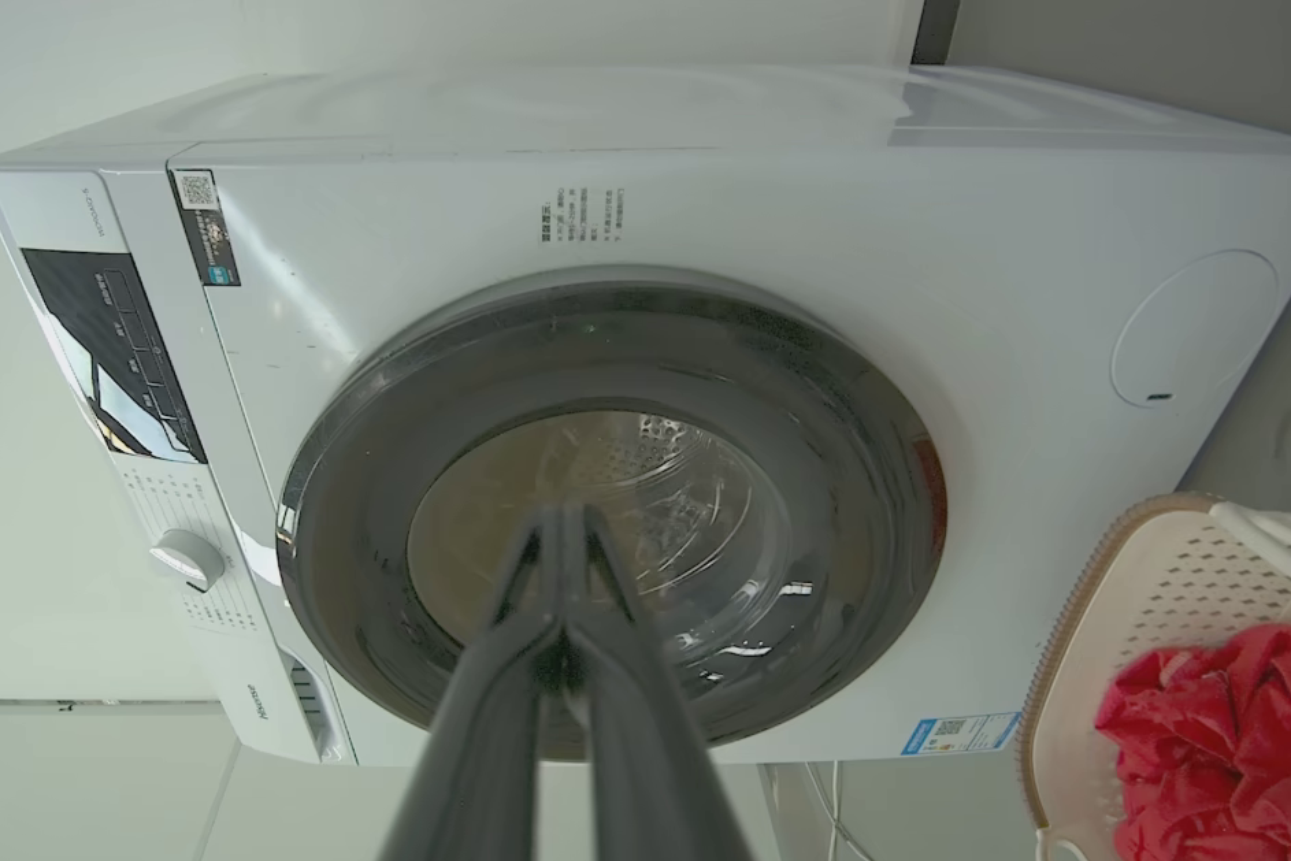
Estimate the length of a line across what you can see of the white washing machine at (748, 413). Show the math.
Real span ≈ 81.6 cm
Edge pixels: (88, 419), (1222, 410)
Span in pixels = √((1222 - 88)² + (419 - 410)²) = 1134 px
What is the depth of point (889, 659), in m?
0.629
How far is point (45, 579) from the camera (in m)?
1.334
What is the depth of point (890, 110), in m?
0.475
